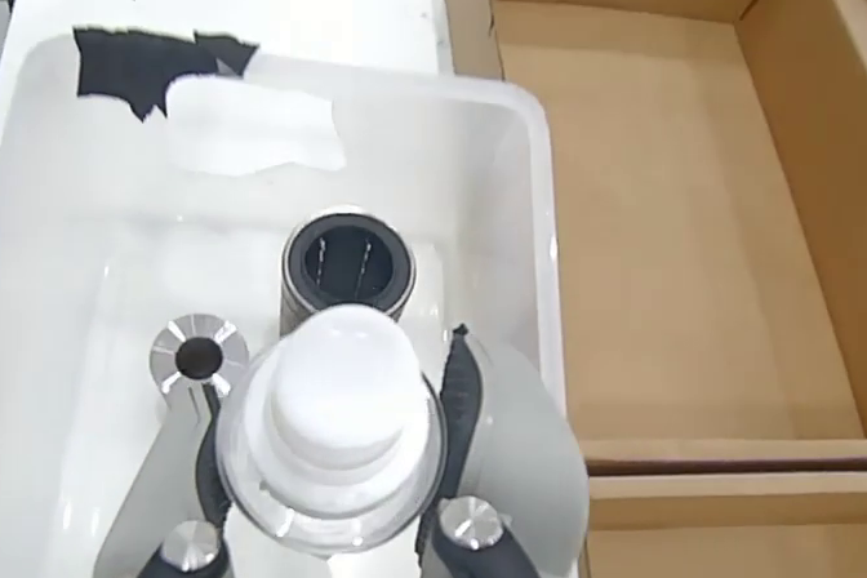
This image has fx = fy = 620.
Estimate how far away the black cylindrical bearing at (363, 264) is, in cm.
23.4
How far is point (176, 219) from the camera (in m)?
0.311
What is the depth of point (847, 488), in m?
0.229
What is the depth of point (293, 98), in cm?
24.0
